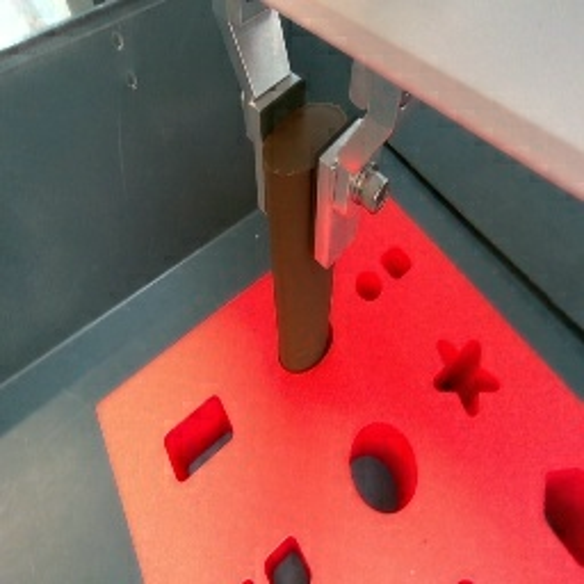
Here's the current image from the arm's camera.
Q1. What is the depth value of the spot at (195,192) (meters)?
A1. 0.301 meters

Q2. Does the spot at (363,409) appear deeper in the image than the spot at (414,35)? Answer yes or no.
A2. Yes

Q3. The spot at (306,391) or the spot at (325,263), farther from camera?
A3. The spot at (306,391)

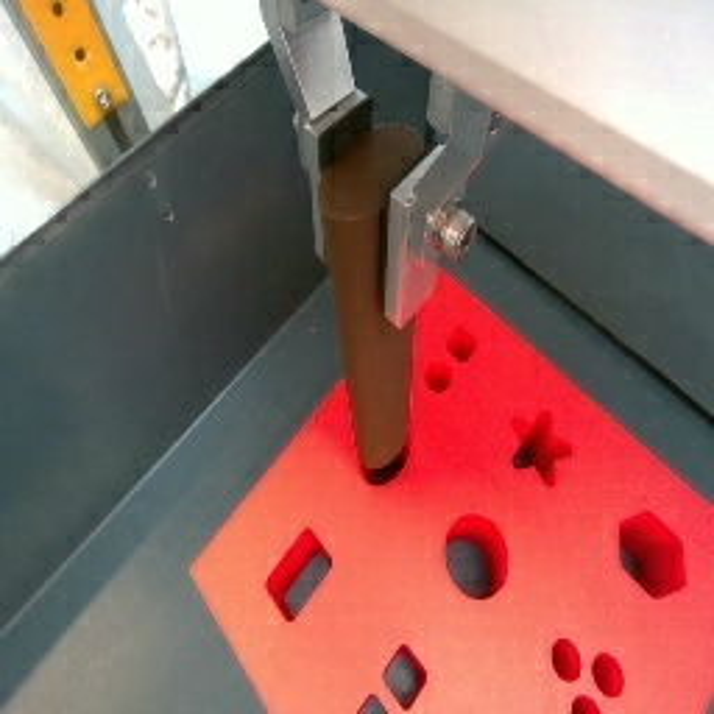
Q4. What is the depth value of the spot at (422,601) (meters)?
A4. 0.239 meters

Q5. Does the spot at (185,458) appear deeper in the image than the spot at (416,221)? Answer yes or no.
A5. Yes

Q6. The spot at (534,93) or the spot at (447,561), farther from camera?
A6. The spot at (447,561)

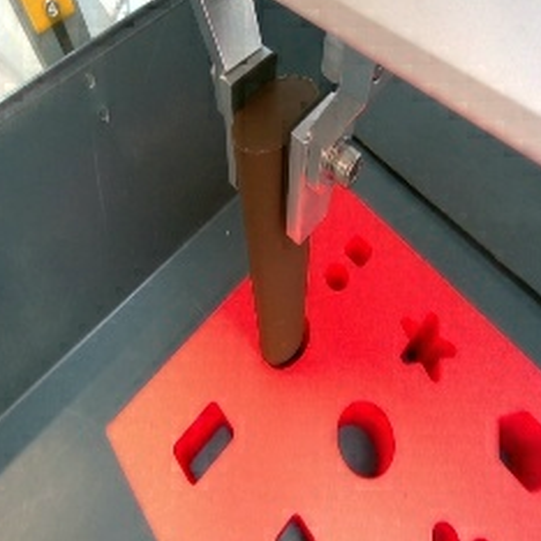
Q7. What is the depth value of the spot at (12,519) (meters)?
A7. 0.255 meters

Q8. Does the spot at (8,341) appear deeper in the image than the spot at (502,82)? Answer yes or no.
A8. Yes

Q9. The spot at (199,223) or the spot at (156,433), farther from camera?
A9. The spot at (199,223)

